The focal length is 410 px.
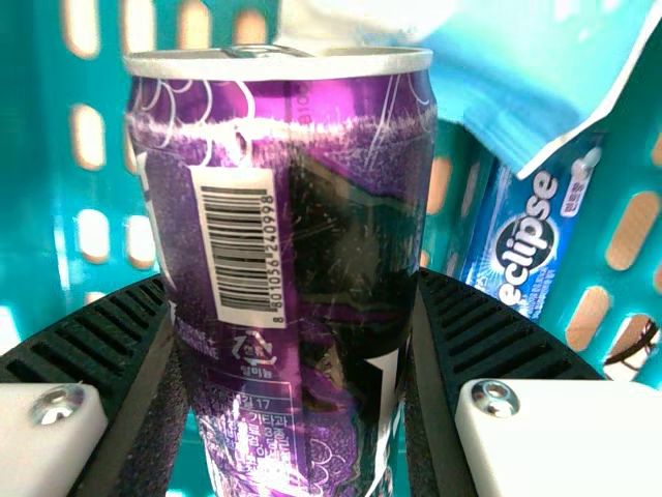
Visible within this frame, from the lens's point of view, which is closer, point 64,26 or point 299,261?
point 299,261

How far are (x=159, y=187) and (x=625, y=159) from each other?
0.450 ft

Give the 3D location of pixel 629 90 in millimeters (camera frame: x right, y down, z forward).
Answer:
(91, -46, 122)

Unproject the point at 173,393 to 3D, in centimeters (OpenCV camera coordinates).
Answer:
(-3.5, 3.3, 8.8)

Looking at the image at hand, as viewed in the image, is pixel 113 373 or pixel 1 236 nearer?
pixel 113 373

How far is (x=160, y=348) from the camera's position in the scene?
3.45 inches

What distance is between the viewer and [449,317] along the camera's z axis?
9.7 cm

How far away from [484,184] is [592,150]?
0.033 meters

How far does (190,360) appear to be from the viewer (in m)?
0.086

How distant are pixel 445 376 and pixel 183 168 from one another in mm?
61

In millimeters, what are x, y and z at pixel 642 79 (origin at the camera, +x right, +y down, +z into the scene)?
(94, -49, 121)

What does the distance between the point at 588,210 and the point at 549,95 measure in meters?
0.052

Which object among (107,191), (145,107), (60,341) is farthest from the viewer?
(107,191)

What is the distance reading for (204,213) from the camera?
66 millimetres

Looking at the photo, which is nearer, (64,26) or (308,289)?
(308,289)

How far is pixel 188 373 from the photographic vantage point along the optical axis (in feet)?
0.291

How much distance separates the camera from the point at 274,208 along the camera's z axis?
64 millimetres

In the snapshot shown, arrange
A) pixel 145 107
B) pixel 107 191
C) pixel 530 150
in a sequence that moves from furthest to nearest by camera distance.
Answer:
pixel 107 191 → pixel 530 150 → pixel 145 107

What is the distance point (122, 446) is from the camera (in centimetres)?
6.6

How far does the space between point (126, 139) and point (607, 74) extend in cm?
14.1

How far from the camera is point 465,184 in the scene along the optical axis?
14.1 centimetres

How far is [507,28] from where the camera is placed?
0.093 metres

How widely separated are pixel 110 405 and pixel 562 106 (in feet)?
0.401
